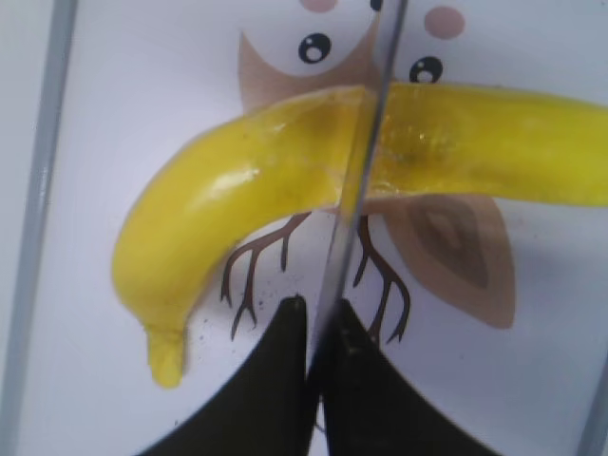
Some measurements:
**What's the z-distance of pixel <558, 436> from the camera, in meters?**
0.173 m

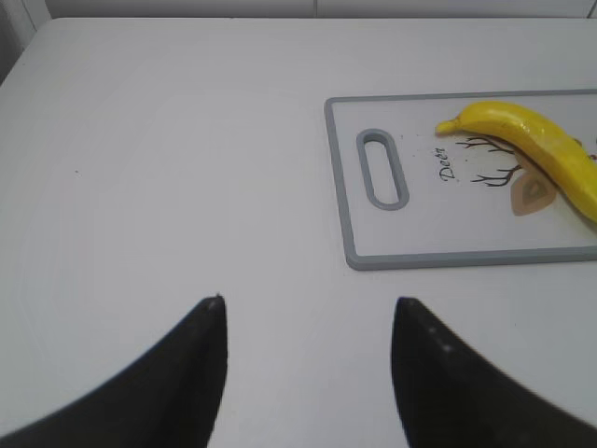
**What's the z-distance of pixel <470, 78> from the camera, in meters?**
0.560 m

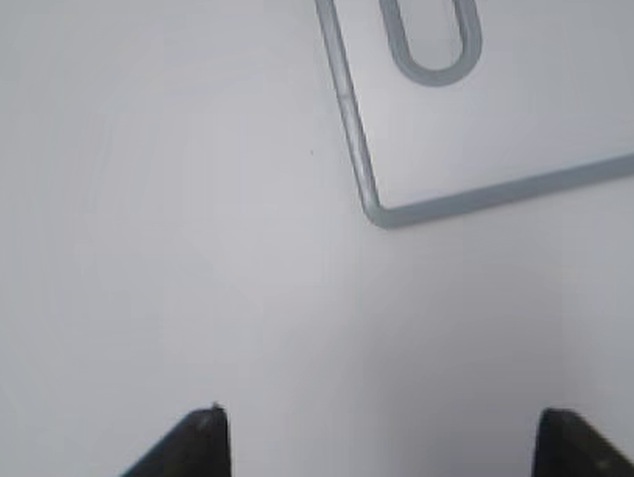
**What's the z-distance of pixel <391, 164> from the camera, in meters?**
0.335 m

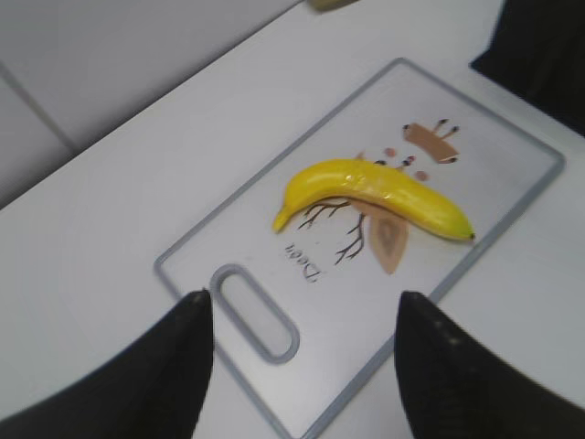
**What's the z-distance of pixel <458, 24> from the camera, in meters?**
0.548 m

